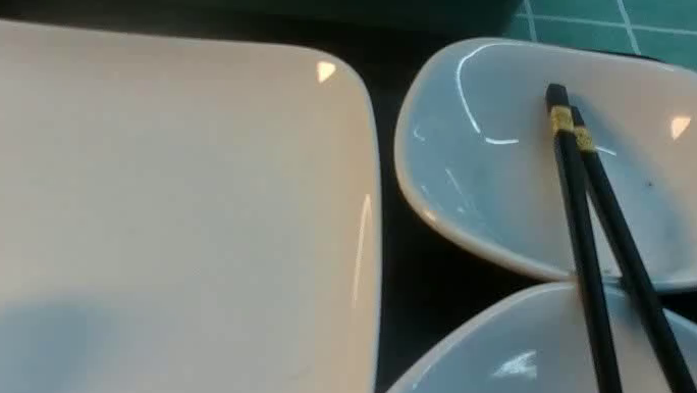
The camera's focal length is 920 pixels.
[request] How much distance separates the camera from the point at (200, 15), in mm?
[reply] It's roughly 392 mm from the lens.
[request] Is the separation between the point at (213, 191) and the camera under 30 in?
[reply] yes
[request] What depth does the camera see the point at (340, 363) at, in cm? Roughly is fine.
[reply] It's about 26 cm away.
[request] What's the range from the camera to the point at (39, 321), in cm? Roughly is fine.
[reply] 27 cm from the camera.
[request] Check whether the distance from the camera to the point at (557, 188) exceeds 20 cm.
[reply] yes
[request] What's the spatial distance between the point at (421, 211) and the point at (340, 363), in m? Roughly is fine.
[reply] It's about 0.05 m.
